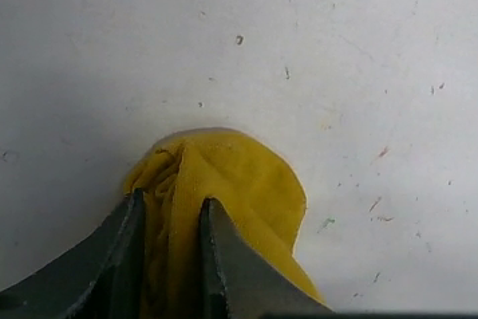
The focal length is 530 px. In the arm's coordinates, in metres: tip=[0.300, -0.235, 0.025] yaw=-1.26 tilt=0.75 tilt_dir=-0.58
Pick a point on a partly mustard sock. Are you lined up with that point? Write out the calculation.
Partly mustard sock: pixel (222, 165)
Spot straight below the gripper: (175, 207)
Gap right in the image ~ 0.021 m
Gap up in the image ~ 0.005 m
Image right, in the arm's axes = (cos(yaw), sin(yaw)) = (cos(-1.26), sin(-1.26)) = (0.306, -0.952)
Image up, in the arm's axes = (-sin(yaw), cos(yaw)) = (0.952, 0.306)
Move = gap right * image right + gap up * image up = 0.021 * (0.306, -0.952) + 0.005 * (0.952, 0.306) = (0.011, -0.018) m
Target = tip + move = (0.300, -0.235) + (0.011, -0.018) = (0.311, -0.253) m
Distance to move = sqrt(0.011**2 + (-0.018)**2) = 0.021 m
Lined up (within 0.02 m)? 0.021 >= 0.02, so no
